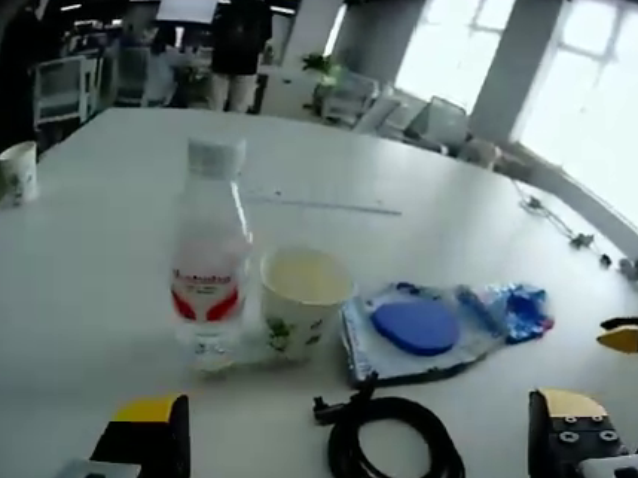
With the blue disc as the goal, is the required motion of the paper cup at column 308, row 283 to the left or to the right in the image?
Right.

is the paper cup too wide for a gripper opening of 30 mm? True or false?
True.

